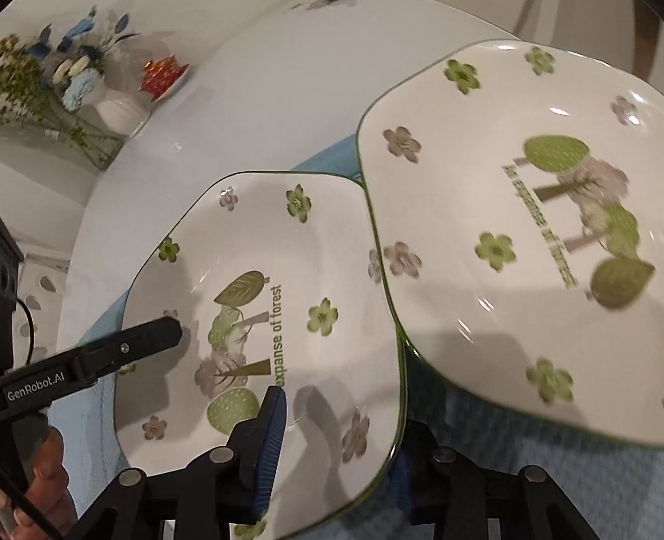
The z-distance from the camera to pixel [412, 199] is twelve centimetres.
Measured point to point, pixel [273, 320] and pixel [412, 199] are nine centimetres apart.
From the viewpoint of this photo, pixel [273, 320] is sixteen centimetres away.
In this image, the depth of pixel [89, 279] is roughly thirty-seven centimetres.
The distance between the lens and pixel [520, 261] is eleven centimetres.
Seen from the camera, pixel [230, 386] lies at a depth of fifteen centimetres.
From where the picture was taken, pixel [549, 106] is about eleven centimetres away.
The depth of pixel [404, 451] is eight centimetres.
